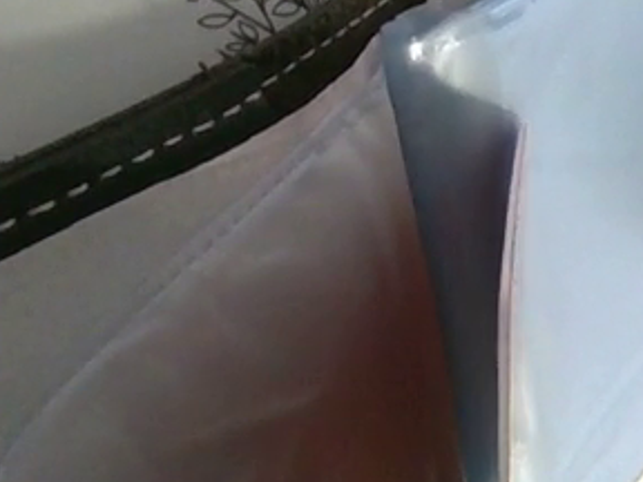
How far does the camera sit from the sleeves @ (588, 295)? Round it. around 13 cm
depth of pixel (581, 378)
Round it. around 14 cm
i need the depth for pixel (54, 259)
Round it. around 8 cm
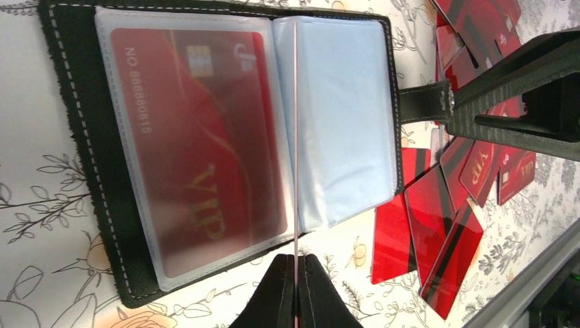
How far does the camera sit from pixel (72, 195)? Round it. around 9 cm
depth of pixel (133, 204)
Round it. around 10 cm
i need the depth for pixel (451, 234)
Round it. around 23 cm
